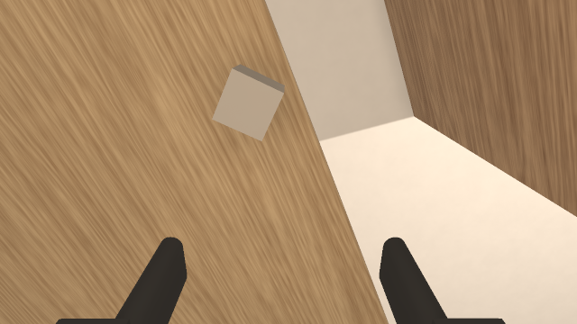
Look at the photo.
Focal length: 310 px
shift to point the jaws at the block @ (249, 102) = left 1.0 inches / up 1.6 inches
forward fingertip travel left to the block @ (249, 102) = 4.5 inches
shift to point the jaws at the spot at pixel (16, 95) = left 8.6 inches / up 1.5 inches
vertical end effector jog to the spot at pixel (57, 67) in wrist frame = up 2.4 inches
the spot at pixel (288, 197) distance (gripper tips) = 6.4 inches
the spot at pixel (57, 67) distance along gripper axis = 6.1 inches
